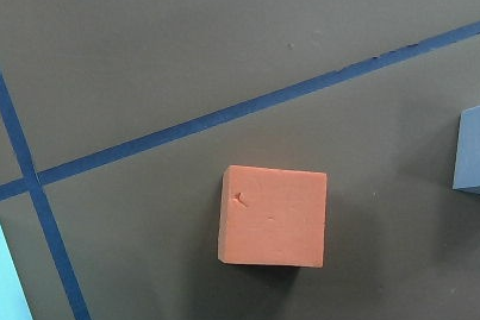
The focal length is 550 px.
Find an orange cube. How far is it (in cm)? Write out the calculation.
Location: (272, 207)
Edge pixels: (221, 213), (324, 218)
Apparent size = sqrt((324 - 221)^2 + (218 - 213)^2) = 103 px
Real size: about 6.5 cm
Distance = focal length * real size / apparent size = 550 * 6.5 / 103 = 34.7 cm
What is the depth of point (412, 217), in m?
0.418
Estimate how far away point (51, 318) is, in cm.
37.6
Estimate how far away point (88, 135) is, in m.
0.388
